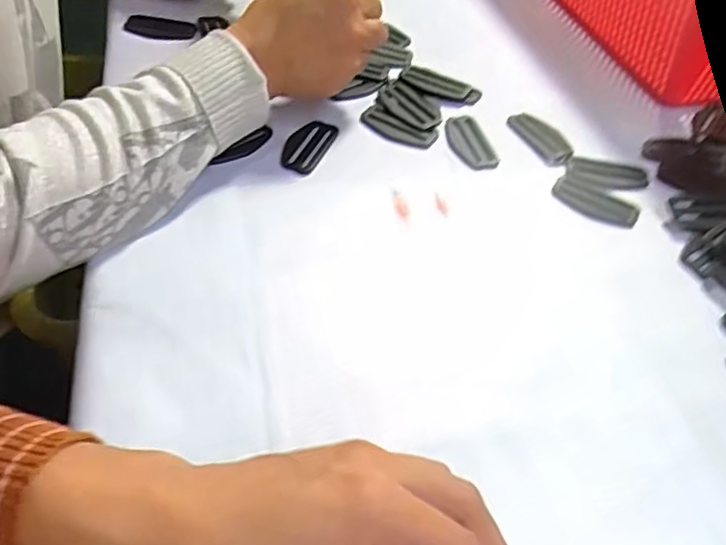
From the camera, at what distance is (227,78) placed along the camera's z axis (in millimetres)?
419

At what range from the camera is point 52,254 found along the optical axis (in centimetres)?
35.1

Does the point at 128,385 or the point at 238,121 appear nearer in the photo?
the point at 128,385

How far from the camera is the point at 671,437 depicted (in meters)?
0.34

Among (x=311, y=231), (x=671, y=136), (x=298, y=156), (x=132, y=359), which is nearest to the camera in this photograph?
(x=132, y=359)

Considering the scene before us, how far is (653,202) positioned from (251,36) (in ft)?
1.00

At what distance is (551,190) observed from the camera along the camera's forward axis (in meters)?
0.46

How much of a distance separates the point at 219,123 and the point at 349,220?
0.339ft

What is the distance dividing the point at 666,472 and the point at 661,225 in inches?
7.46

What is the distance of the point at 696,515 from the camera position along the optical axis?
0.31m

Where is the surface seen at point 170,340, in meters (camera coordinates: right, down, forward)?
(-0.104, 0.037, 0.346)

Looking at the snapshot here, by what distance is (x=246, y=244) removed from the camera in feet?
1.31

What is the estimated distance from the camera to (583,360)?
0.36 meters

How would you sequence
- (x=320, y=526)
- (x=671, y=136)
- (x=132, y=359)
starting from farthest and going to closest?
(x=671, y=136) > (x=132, y=359) > (x=320, y=526)

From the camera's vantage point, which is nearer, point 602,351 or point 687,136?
point 602,351

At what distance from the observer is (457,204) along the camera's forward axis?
444mm

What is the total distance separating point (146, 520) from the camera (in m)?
0.21

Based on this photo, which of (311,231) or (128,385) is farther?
(311,231)

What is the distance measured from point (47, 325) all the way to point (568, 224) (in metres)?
0.37

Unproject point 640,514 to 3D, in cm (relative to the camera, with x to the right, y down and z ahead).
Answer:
(13.2, 11.5, 30.6)

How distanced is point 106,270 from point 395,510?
24.0 cm

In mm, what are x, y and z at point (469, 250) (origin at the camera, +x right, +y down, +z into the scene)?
(69, -15, 420)

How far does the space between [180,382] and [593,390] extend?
22.1 cm
